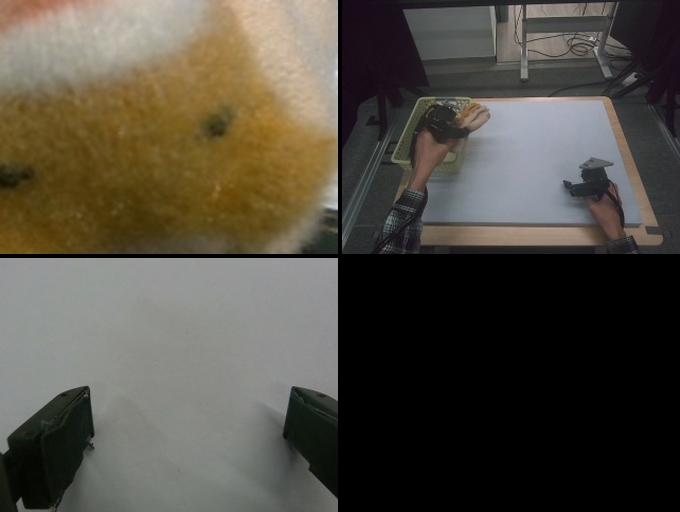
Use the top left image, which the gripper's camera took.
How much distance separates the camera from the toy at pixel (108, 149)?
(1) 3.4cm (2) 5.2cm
2
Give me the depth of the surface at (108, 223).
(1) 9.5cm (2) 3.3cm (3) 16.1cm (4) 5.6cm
4
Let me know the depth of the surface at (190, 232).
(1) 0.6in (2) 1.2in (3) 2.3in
3
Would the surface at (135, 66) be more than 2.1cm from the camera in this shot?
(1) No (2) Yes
2
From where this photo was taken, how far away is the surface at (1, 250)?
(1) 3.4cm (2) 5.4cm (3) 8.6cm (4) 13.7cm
2
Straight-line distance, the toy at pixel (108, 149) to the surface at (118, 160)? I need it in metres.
0.002m.
